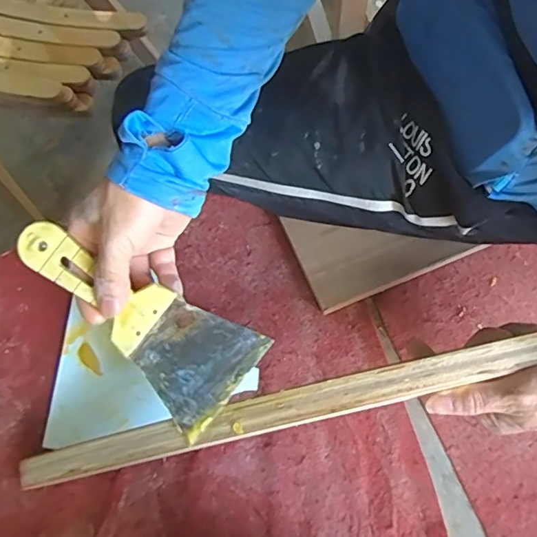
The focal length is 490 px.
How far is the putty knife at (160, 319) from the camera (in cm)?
38.6
